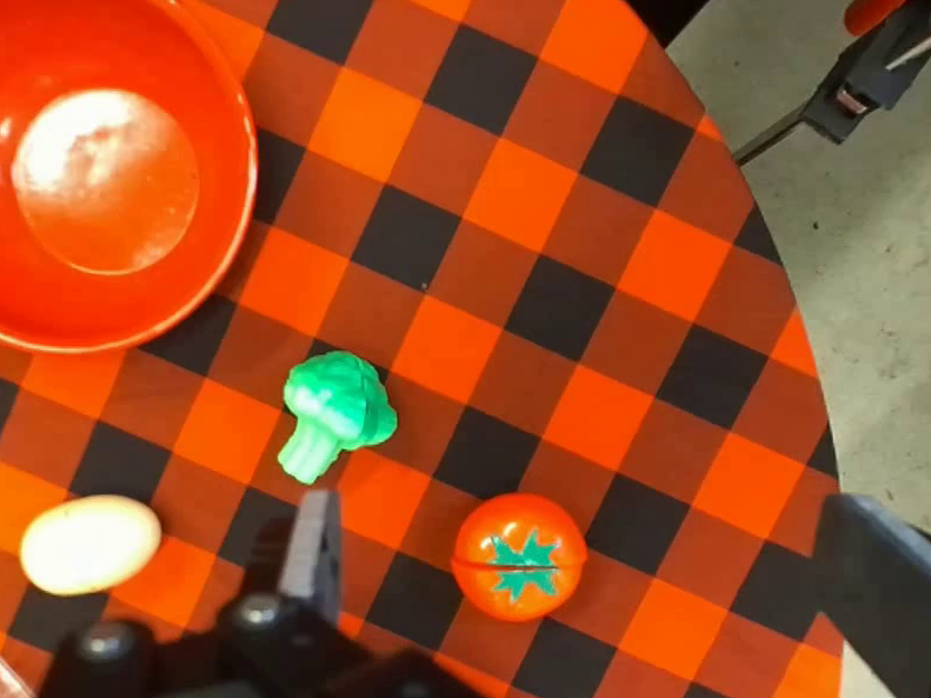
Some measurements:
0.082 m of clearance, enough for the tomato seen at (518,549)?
Yes
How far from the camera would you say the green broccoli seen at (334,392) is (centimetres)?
37.7 cm
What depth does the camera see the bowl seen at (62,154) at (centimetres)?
41.8 cm
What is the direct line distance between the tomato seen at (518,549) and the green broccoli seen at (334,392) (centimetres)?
10.9 cm
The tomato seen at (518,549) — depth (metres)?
0.392 m
